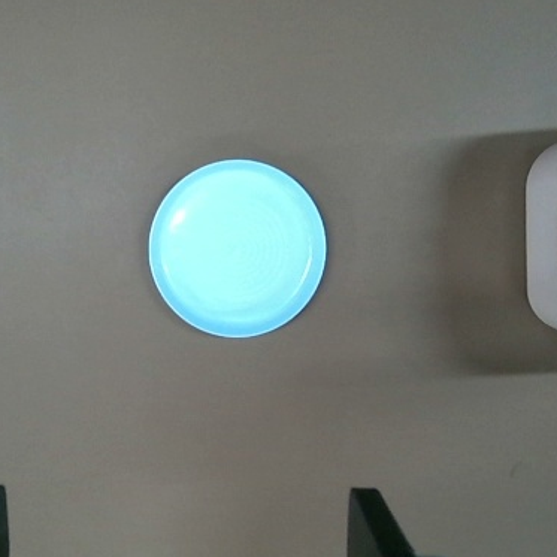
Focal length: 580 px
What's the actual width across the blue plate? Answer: 0.184m
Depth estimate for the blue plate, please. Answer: 0.618m
